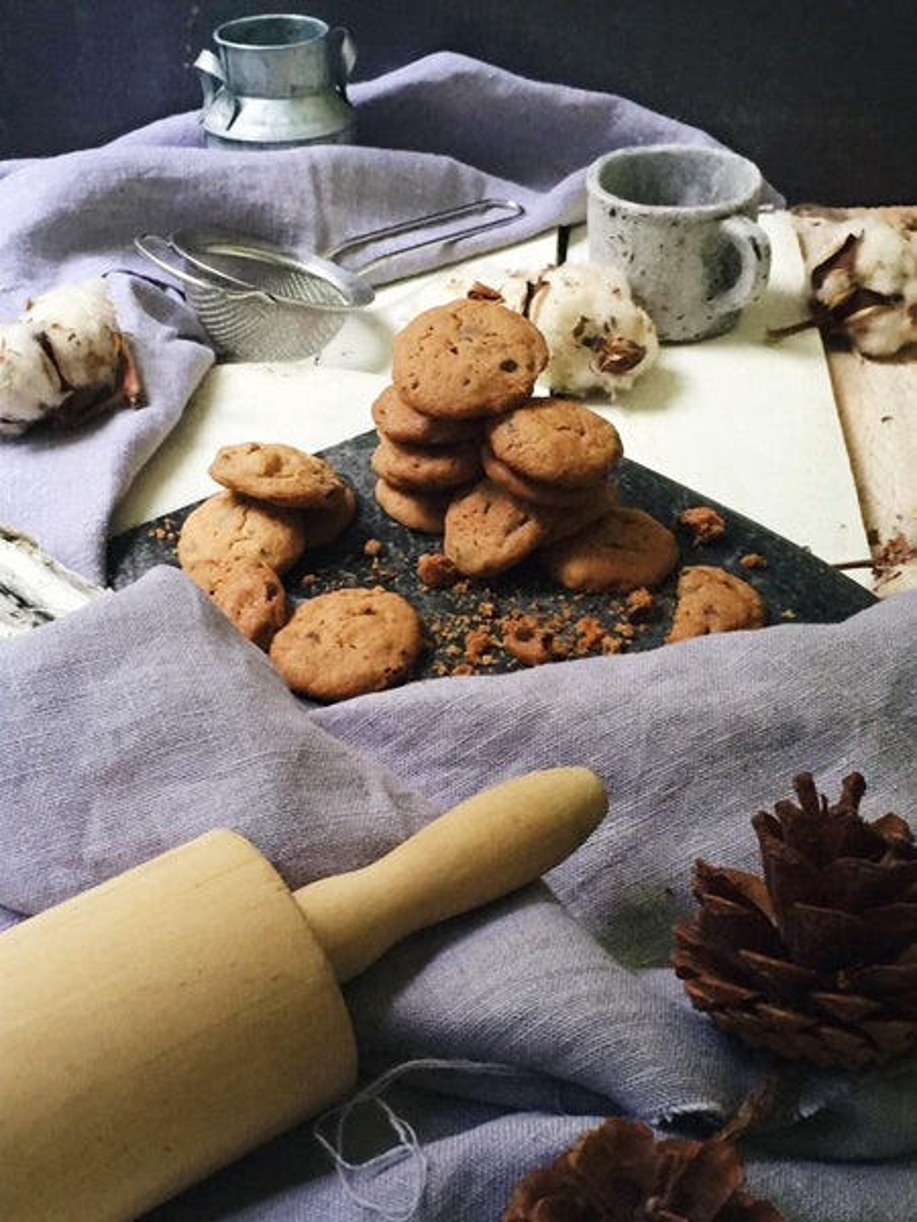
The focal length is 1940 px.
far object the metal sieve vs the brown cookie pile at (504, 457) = The metal sieve.
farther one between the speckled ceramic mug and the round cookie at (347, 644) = The speckled ceramic mug.
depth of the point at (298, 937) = 21 in.
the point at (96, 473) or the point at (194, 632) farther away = The point at (96, 473).
